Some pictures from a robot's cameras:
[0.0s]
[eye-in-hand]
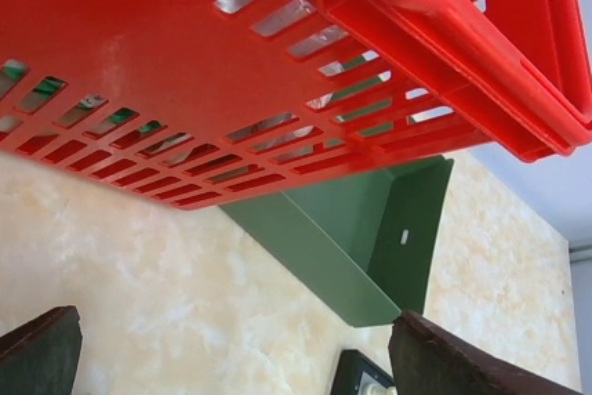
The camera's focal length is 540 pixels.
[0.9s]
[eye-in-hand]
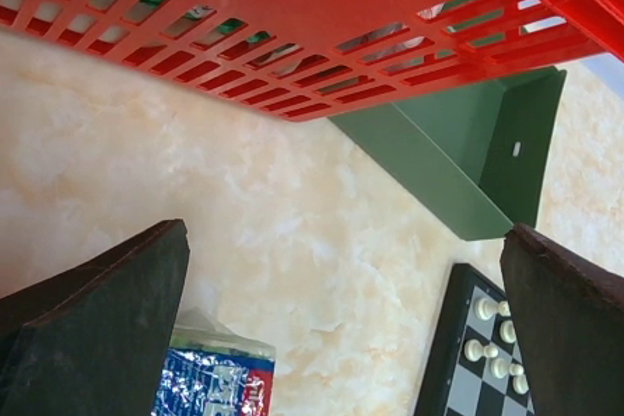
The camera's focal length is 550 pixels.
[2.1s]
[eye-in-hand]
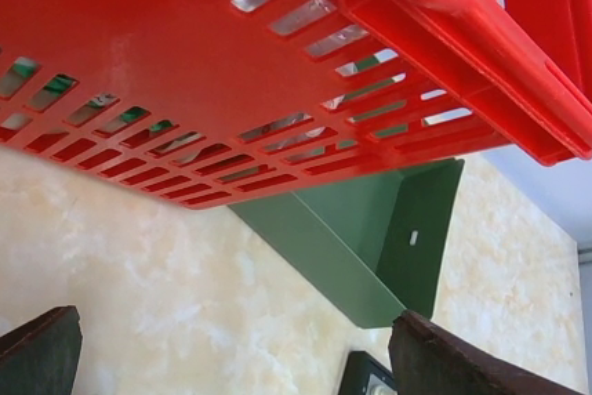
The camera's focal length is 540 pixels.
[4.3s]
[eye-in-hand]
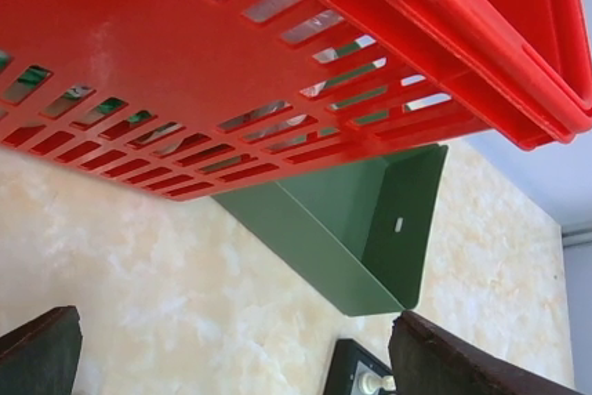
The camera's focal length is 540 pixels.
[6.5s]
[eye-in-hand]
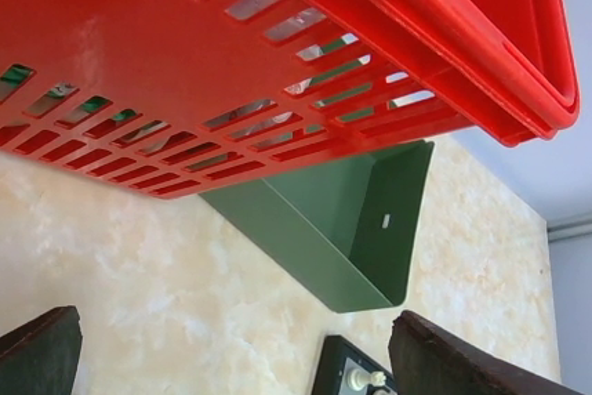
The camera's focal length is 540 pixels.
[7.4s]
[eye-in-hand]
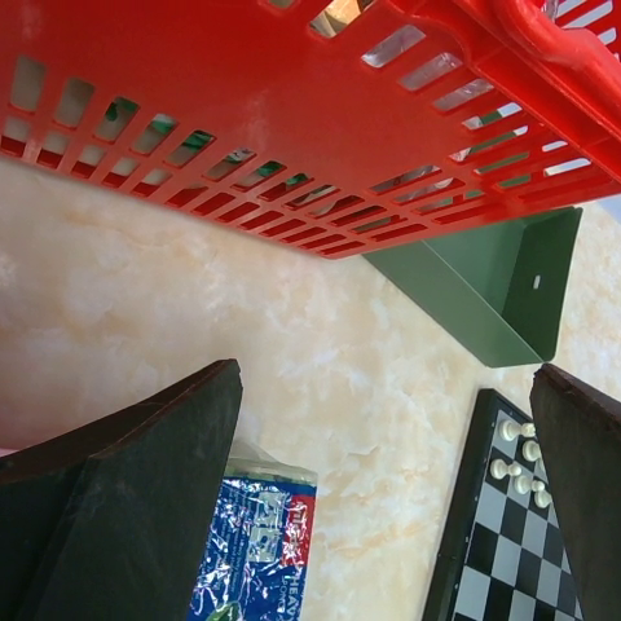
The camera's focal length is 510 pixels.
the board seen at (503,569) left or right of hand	Right.
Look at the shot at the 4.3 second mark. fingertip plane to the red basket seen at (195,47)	9 centimeters.
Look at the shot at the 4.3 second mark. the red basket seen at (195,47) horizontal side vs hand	Left.
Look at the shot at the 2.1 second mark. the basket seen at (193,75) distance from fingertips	10 centimeters.
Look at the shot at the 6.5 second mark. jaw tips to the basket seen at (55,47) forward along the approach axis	9 centimeters.
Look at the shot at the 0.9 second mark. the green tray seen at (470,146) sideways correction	Right by 12 centimeters.
